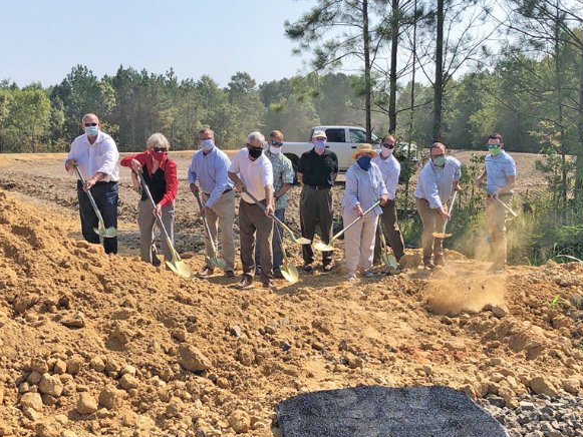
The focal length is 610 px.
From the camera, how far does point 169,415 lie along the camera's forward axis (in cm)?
375

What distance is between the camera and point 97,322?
14.1 ft

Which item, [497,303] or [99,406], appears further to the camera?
[497,303]

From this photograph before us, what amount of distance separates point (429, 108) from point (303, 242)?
6.69 m

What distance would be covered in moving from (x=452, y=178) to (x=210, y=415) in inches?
190

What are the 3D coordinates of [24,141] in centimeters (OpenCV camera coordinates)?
(-1633, -470, 3702)

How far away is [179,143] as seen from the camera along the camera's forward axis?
4522 centimetres

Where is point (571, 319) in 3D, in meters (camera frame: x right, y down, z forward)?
(2.69, 0.97, 5.84)

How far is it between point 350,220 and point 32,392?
4393mm

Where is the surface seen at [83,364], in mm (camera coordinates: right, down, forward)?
(-1330, 935, 3872)

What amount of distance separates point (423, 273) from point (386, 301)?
126cm

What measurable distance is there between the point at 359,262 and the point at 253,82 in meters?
59.3

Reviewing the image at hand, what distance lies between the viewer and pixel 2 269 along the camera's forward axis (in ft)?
14.4

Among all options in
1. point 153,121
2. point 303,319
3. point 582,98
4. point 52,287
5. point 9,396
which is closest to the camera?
point 9,396

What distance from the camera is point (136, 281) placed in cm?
491

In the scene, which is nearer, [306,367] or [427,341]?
[306,367]

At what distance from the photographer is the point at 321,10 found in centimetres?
1169

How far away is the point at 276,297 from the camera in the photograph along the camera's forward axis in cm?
590

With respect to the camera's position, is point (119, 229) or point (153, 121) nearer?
point (119, 229)

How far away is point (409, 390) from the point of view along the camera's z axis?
4.24m

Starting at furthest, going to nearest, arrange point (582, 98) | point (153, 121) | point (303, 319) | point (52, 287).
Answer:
point (153, 121) → point (582, 98) → point (303, 319) → point (52, 287)

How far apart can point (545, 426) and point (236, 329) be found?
7.35 ft

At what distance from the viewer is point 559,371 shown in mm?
4742
